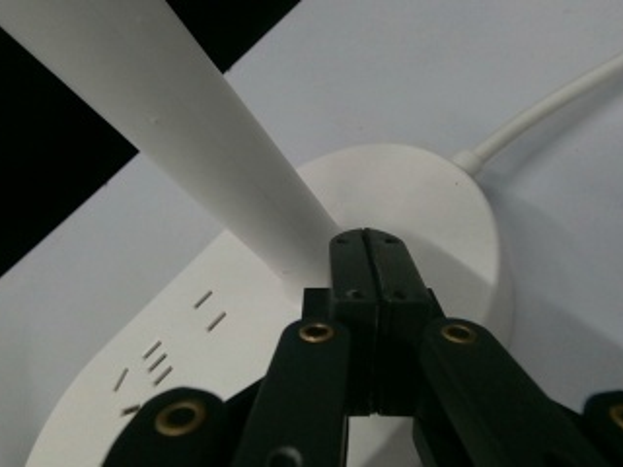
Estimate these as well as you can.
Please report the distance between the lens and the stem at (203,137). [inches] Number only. 3.3
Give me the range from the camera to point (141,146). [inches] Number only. 3.3
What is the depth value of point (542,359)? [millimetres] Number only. 115
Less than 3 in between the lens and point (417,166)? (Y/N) N
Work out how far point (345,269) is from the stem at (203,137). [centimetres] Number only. 3.8
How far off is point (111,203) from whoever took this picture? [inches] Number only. 11.9
